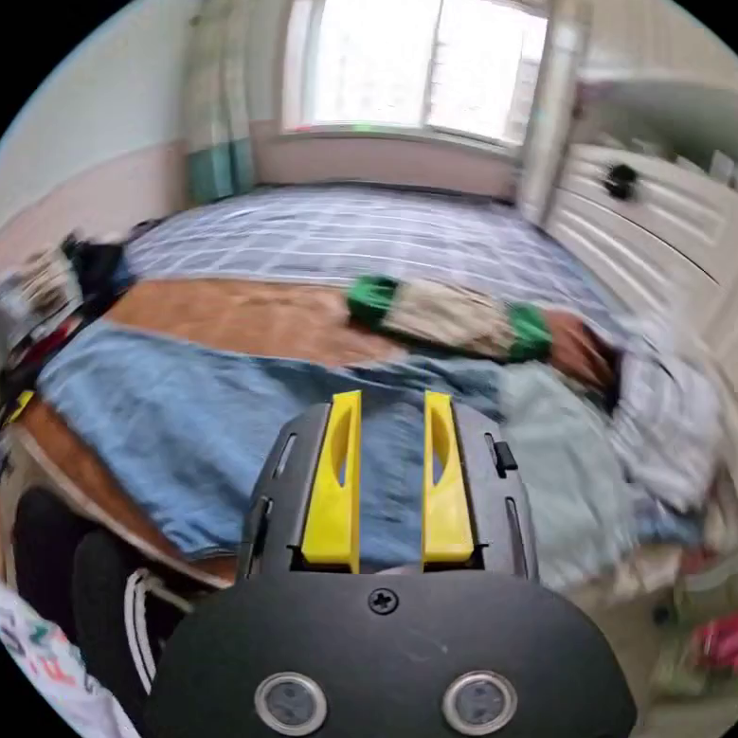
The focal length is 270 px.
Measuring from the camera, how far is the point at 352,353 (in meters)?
0.588

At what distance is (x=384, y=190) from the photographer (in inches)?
70.73

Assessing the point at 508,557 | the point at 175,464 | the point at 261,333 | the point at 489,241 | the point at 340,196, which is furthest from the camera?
the point at 340,196

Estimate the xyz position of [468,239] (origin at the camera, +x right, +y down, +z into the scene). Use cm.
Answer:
(46.3, -64.4, 117.5)

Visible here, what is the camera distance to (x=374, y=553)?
0.303 meters

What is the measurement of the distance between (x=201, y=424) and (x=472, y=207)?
2.074 metres

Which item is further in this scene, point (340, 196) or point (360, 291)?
point (340, 196)

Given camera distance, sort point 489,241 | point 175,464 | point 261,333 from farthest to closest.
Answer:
point 489,241 > point 261,333 > point 175,464

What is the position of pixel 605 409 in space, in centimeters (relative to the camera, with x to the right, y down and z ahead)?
(52.1, 7.6, 43.8)

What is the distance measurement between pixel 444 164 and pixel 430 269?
61.39 inches

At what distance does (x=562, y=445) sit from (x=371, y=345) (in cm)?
43.9

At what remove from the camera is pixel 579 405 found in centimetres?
41.0

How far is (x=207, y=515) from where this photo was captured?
335 millimetres

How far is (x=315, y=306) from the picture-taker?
2.333 ft

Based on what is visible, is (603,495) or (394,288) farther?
(394,288)

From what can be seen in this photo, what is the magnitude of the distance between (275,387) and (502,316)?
1.833ft

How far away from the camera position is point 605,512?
270 mm

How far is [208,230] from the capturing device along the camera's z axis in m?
1.216

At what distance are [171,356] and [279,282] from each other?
0.390 meters

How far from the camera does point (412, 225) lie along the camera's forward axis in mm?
1245

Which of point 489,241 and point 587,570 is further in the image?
point 489,241

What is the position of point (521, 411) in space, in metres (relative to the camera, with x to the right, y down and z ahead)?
(0.269, 0.071, 0.418)

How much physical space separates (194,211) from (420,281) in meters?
1.973
